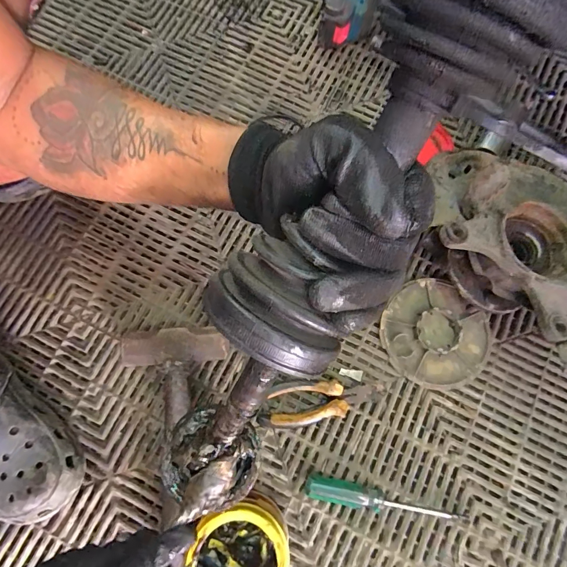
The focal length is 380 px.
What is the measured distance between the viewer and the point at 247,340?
19.3 cm

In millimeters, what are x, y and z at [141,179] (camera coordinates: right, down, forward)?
(-98, -72, 262)

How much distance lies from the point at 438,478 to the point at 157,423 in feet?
1.132

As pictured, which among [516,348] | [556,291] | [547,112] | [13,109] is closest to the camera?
[13,109]

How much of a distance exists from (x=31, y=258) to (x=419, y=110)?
20.96 inches

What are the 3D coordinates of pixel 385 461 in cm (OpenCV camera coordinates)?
(12.4, 21.6, 45.8)

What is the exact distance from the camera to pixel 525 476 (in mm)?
446

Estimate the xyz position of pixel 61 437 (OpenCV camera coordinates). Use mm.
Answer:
(-259, 180, 443)

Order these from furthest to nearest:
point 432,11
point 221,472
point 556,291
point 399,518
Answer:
point 399,518, point 556,291, point 221,472, point 432,11

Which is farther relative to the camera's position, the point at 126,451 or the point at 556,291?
the point at 126,451

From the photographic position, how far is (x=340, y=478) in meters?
0.450

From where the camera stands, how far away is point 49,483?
0.401m

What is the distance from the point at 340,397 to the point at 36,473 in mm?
344

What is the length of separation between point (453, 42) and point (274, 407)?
1.369 ft

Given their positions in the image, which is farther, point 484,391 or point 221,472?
point 484,391

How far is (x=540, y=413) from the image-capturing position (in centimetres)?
46.7

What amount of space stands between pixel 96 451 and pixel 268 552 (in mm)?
234

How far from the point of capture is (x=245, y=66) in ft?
1.945

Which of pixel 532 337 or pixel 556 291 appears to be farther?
pixel 532 337

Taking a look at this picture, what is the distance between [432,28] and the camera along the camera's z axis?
0.141m

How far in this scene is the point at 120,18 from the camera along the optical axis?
604mm

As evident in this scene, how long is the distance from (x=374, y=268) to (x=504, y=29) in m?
0.107

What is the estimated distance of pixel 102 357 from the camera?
48.5cm
